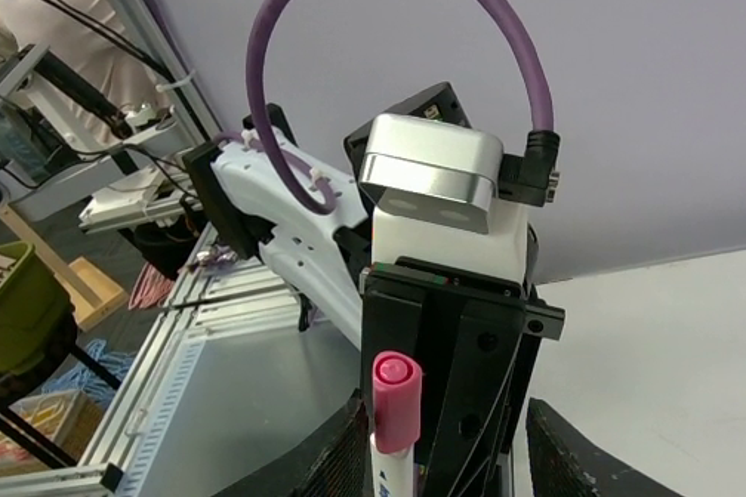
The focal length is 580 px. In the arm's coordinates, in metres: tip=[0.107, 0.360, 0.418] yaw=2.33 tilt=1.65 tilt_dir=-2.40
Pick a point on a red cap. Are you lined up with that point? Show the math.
Red cap: at (397, 374)
Spot straight below the gripper: (444, 416)
Gap right in the picture ≈ -0.008 m
Gap up in the picture ≈ 0.002 m
Picture right, in the arm's axes = (cos(yaw), sin(yaw)) = (cos(2.33), sin(2.33)) = (-0.688, 0.725)
Picture up, in the arm's axes = (-sin(yaw), cos(yaw)) = (-0.725, -0.688)
Move = gap right * picture right + gap up * picture up = -0.008 * (-0.688, 0.725) + 0.002 * (-0.725, -0.688) = (0.004, -0.007) m
Target = tip + move = (0.107, 0.360) + (0.004, -0.007) = (0.111, 0.353) m
Distance to move = sqrt(0.004^2 + (-0.007)^2) = 0.008 m
Lined up (within 0.02 m)? 0.008 < 0.02, so yes
